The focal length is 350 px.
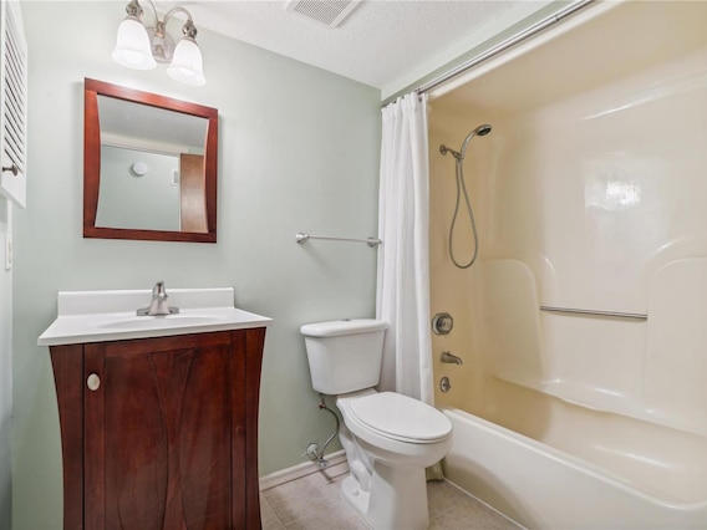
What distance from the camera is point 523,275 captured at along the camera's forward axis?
2.23 metres

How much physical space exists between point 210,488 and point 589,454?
5.87ft

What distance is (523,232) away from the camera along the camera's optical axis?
230 centimetres

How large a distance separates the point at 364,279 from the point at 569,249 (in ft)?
4.02

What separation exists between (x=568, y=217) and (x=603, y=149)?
0.40 metres

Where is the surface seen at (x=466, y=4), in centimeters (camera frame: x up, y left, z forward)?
(110, -48, 150)

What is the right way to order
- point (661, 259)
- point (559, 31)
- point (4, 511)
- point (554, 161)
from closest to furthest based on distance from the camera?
point (4, 511) → point (559, 31) → point (661, 259) → point (554, 161)

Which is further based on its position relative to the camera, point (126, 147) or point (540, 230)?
point (540, 230)

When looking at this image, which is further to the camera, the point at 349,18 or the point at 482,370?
the point at 482,370

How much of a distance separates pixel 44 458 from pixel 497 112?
2.84m

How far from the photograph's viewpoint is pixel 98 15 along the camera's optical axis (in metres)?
1.39

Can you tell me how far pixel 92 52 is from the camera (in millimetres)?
1386

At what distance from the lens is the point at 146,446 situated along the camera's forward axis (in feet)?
3.40

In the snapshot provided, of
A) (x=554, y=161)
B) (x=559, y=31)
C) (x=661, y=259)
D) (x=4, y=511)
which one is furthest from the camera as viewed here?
(x=554, y=161)

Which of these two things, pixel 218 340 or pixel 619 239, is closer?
pixel 218 340

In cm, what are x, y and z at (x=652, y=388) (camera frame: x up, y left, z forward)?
(-59, -143, 172)

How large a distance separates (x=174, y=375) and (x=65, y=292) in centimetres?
64

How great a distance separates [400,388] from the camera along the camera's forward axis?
1.88 metres

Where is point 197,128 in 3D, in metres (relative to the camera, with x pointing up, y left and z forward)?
(0.62, 0.71, 1.59)

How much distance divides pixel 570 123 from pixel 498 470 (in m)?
1.93

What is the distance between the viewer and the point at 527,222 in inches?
89.8

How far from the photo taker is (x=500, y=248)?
7.83 feet

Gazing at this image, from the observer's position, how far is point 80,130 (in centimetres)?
137
